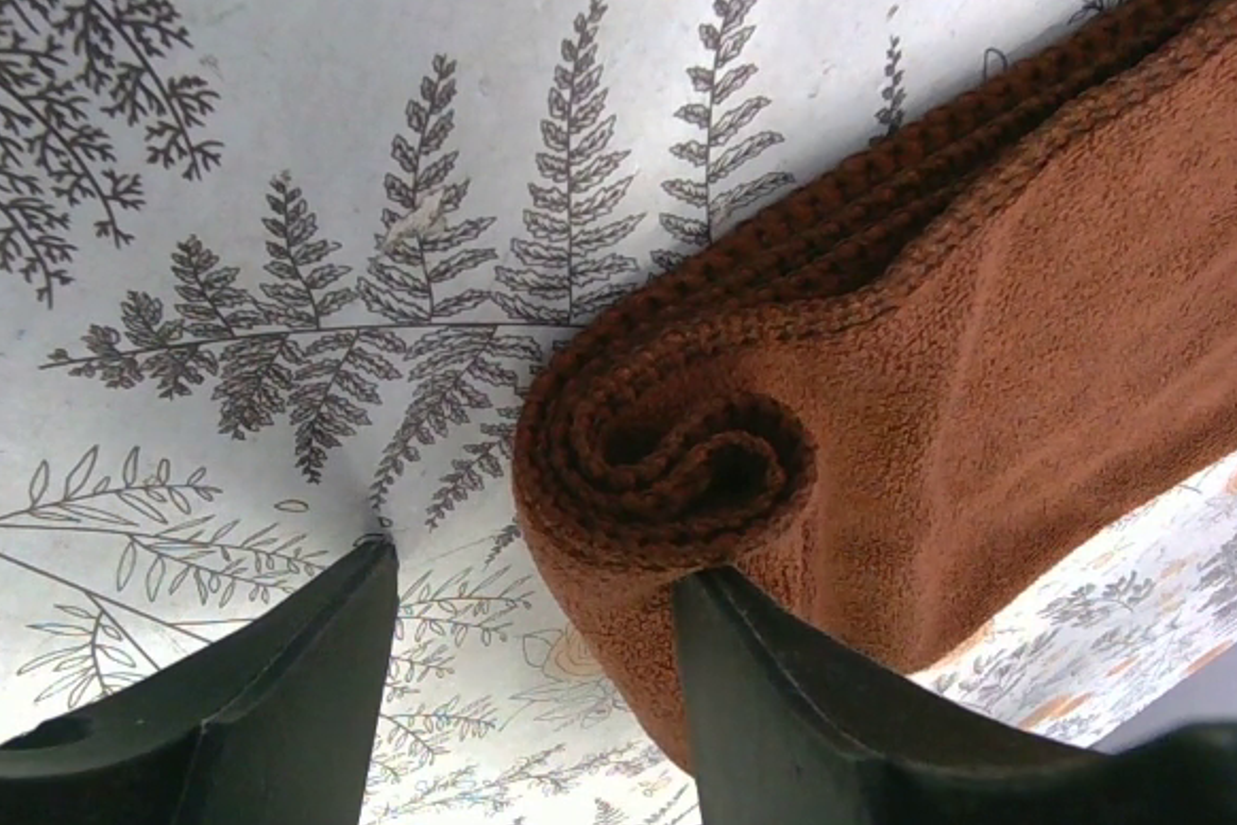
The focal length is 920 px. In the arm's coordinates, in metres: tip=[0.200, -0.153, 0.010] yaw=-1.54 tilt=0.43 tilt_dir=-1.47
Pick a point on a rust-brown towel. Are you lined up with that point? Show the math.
Rust-brown towel: at (1121, 258)
Going straight down, the gripper lands at: (530, 556)
Error right in the image ≈ 0.112 m
Error up in the image ≈ 0.028 m
Image right, in the arm's axes = (cos(yaw), sin(yaw)) = (cos(-1.54), sin(-1.54)) = (0.031, -1.000)
Image up, in the arm's axes = (-sin(yaw), cos(yaw)) = (1.000, 0.031)
Move = error right × image right + error up × image up = 0.112 × (0.031, -1.000) + 0.028 × (1.000, 0.031) = (0.031, -0.111) m
Target = tip + move = (0.200, -0.153) + (0.031, -0.111) = (0.231, -0.264) m
Distance to move = √(0.031² + (-0.111)²) = 0.115 m
Lined up (within 0.02 m)? 0.115 ≥ 0.02, so no
